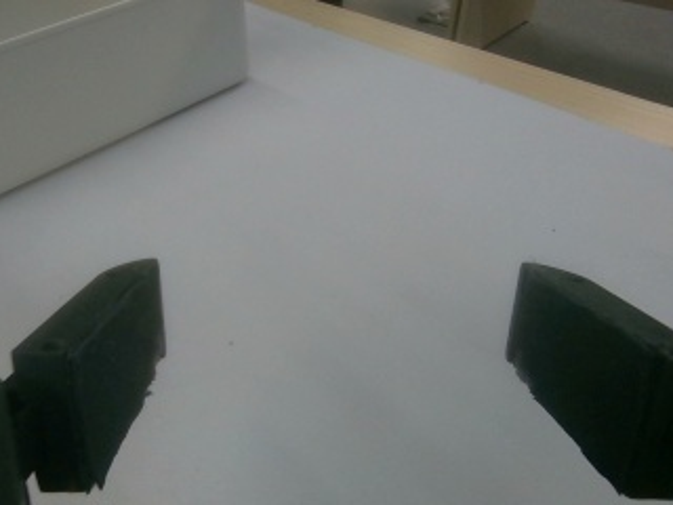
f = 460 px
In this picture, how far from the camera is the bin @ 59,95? 11.5 inches
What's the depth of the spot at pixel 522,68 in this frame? 17.3 inches
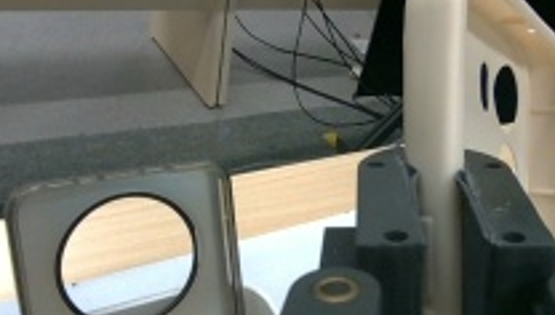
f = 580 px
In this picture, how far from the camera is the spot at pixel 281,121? 73.7 inches
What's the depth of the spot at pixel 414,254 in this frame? 3.0 inches
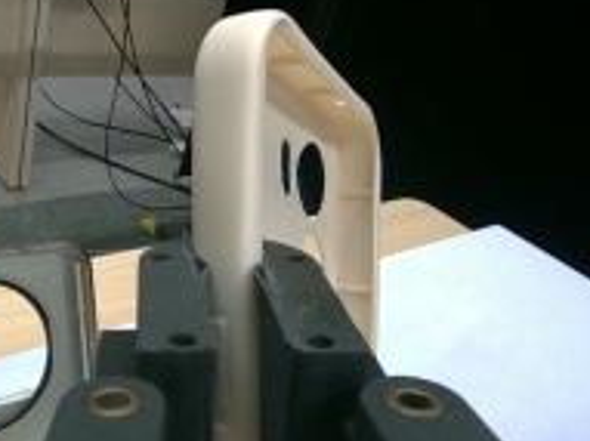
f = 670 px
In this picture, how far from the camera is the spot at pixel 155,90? 73.3 inches
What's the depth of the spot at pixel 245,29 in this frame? 4.7 inches
